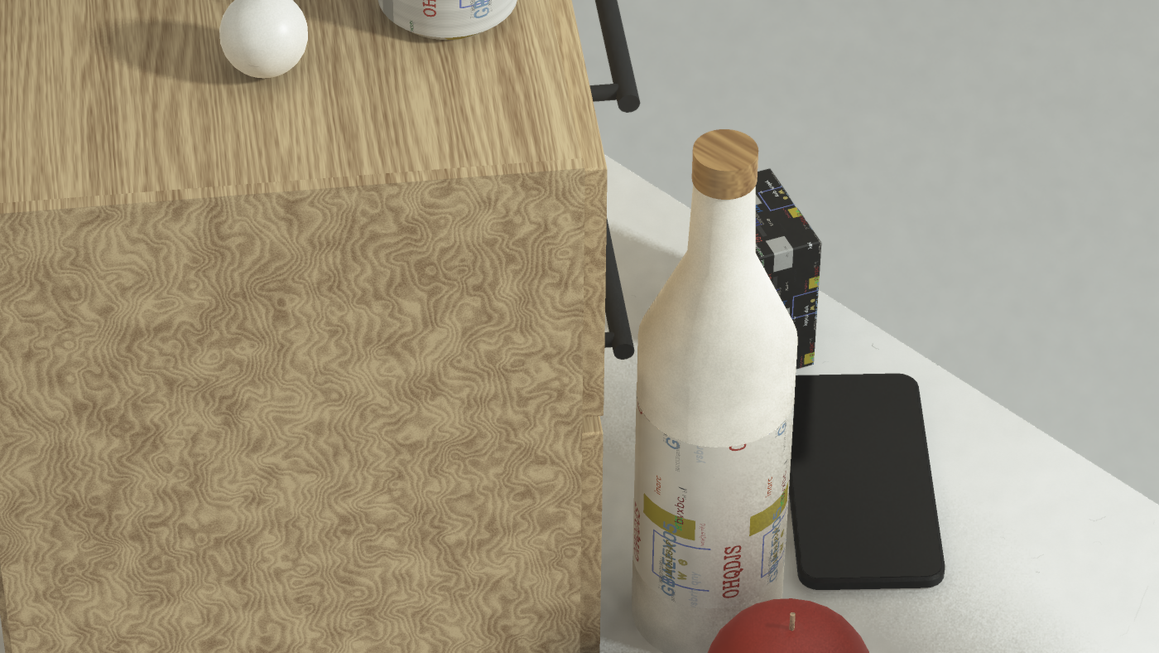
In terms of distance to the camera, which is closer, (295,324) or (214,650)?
(295,324)

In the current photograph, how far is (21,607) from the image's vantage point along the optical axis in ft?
6.100

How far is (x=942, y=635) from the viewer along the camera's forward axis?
1971mm

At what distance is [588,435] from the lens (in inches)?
72.71

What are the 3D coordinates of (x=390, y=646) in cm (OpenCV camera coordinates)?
(-9.2, 15.6, 191.0)

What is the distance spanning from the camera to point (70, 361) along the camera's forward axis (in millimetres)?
1760

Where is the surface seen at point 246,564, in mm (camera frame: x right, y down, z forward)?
(-158, 113, 1860)

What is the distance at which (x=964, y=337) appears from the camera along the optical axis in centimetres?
312.0

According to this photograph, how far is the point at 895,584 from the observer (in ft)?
6.533

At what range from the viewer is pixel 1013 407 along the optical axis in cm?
306.0

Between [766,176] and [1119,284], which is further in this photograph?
[1119,284]

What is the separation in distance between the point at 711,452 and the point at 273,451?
20.9 cm

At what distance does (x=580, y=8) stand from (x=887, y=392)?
1390mm

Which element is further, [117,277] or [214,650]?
[214,650]

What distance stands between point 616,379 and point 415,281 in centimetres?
37.1

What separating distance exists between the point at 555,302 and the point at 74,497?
0.245m

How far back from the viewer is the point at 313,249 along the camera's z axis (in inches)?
68.27

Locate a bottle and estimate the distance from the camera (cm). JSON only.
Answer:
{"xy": [712, 418], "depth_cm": 184.2}
